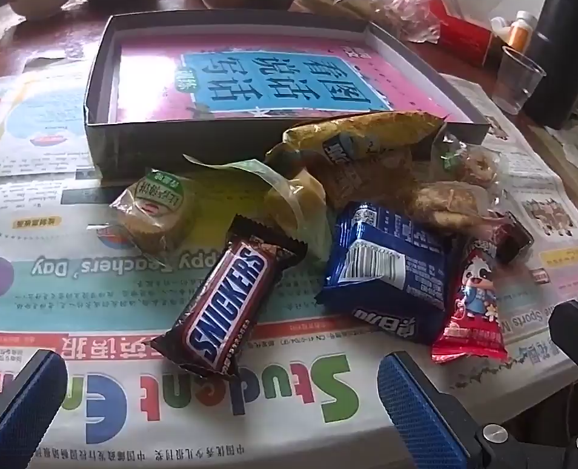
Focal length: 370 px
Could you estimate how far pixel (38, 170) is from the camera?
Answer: 8.0 inches.
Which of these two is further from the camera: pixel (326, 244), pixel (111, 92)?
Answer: Pixel (111, 92).
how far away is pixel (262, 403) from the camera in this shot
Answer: 5.7 inches.
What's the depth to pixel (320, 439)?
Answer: 5.5 inches.
